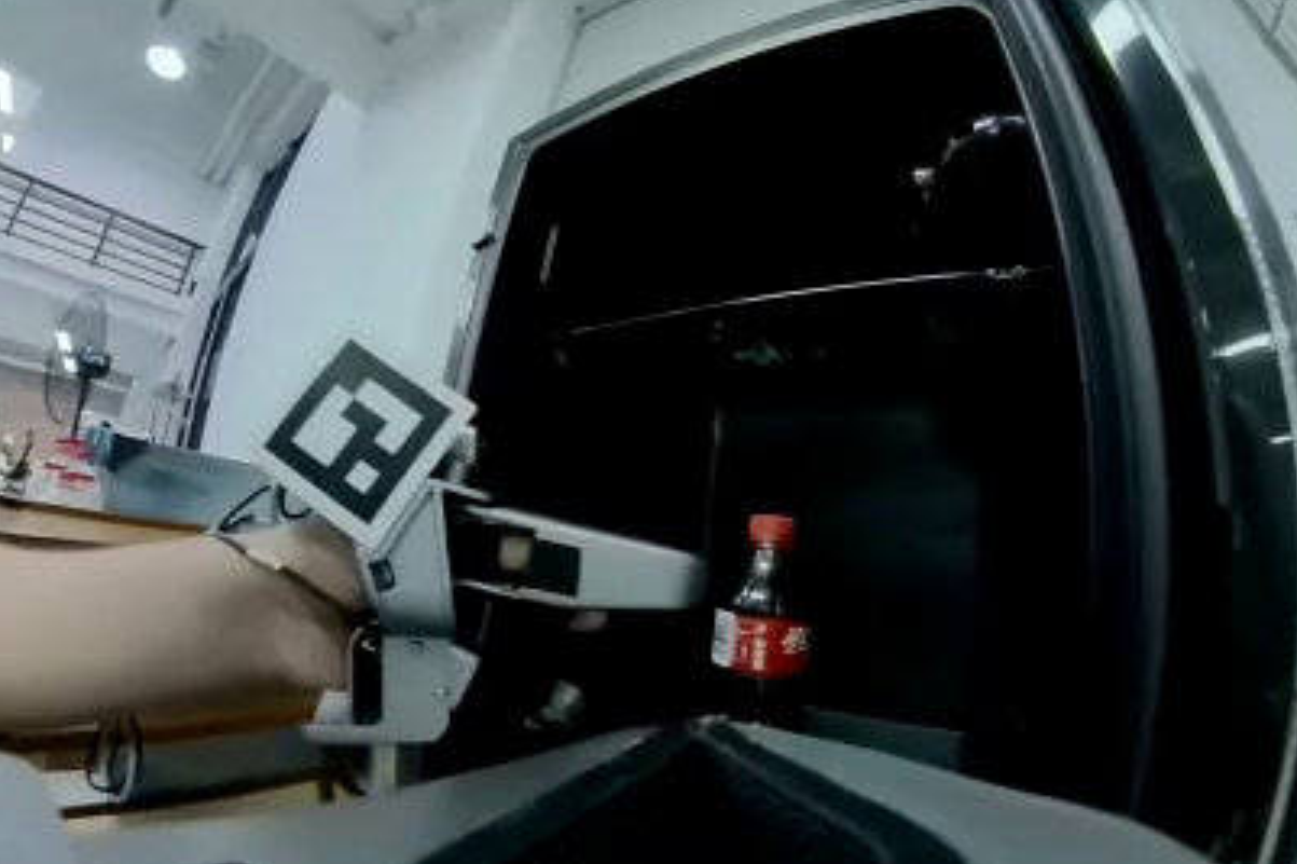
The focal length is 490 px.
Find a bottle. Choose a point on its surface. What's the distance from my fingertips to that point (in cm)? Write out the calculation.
Where the fingertips would meet: pixel (661, 714), depth ≈ 10.7 cm
Bottle: pixel (758, 639), depth ≈ 27.3 cm
Ahead = object depth − fingertip depth = 27.3 − 10.7 = 16.6 cm
Right of the fingertips ≈ 4.6 cm
Down from the fingertips ≈ 3.6 cm
Total distance = √(ahead² + right² + down²) = √(16.6² + 4.6² + 3.6²) = 17.6 cm
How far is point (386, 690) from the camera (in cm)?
16.2
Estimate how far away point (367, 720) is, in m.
0.161
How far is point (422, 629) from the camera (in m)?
0.159
